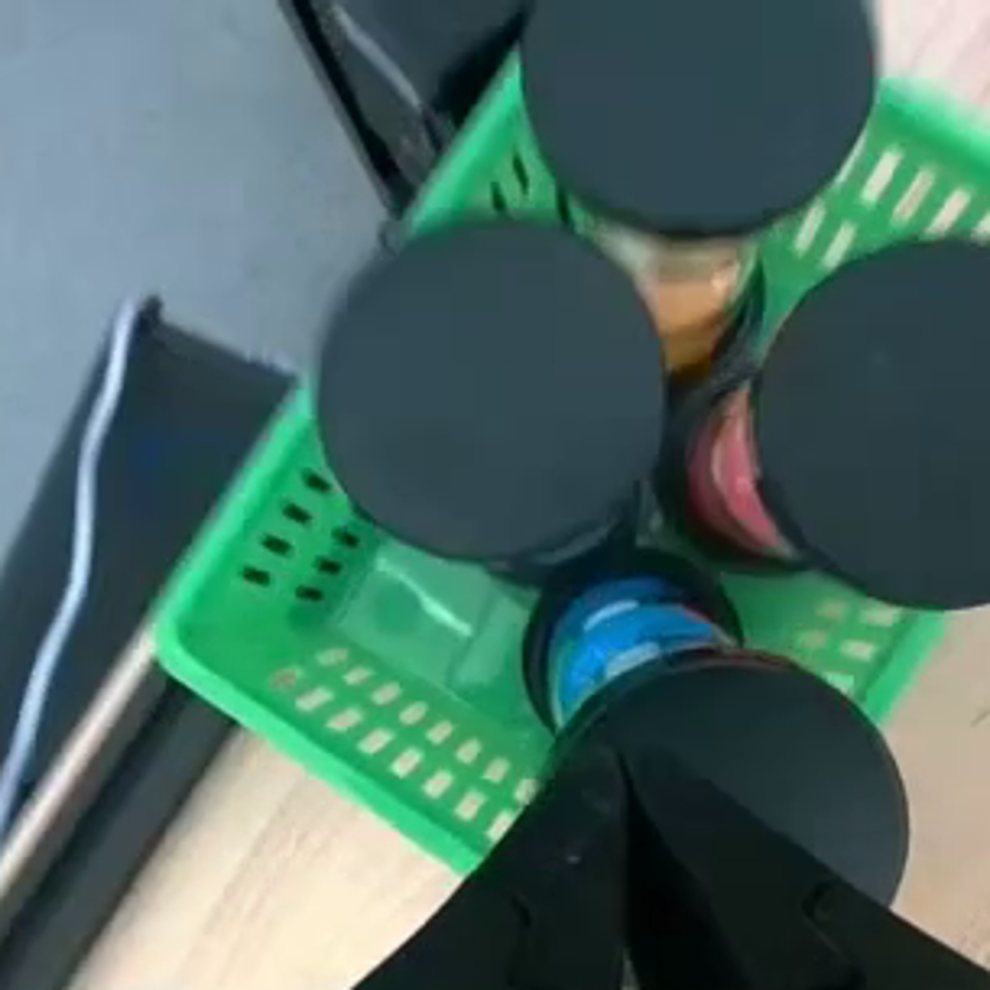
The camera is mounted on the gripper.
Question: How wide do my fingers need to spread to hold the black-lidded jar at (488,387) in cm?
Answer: Roughly 4.2 cm

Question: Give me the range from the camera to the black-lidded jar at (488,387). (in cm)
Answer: Roughly 12.5 cm

